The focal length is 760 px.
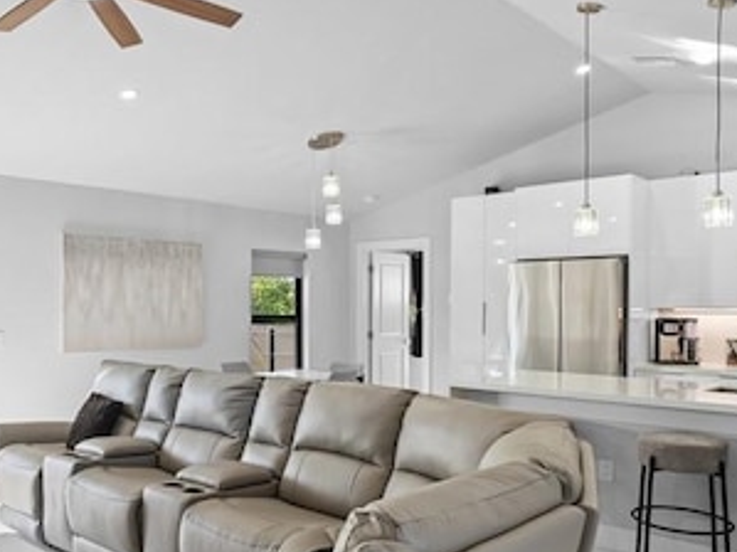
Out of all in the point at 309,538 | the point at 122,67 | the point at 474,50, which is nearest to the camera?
the point at 309,538

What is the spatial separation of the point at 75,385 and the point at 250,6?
135 inches

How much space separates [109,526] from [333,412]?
3.92 ft

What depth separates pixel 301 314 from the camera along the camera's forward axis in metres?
8.02

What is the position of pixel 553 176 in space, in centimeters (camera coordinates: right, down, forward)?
(160, -88, 713)

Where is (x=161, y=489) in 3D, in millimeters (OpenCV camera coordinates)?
(-953, 976, 3333)

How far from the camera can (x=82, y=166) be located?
18.2 ft

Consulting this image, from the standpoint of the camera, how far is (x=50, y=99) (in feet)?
14.5

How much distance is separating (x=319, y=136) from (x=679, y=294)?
2966 millimetres

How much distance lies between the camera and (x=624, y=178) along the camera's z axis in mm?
6030

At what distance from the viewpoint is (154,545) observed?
3.25 m

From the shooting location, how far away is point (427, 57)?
16.5ft

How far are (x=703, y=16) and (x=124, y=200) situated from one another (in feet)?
14.3

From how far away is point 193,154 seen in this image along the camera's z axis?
577 centimetres

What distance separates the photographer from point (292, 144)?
6010 millimetres

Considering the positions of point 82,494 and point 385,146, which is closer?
point 82,494

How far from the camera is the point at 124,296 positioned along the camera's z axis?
20.2 ft

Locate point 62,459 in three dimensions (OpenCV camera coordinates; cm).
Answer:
(-165, 99, 387)

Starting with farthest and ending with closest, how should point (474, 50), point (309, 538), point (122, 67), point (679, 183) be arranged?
point (679, 183) → point (474, 50) → point (122, 67) → point (309, 538)

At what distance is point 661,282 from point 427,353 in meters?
2.51

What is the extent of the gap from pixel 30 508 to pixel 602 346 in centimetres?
422

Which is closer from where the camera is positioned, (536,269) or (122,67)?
(122,67)

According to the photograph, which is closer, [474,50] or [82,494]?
[82,494]
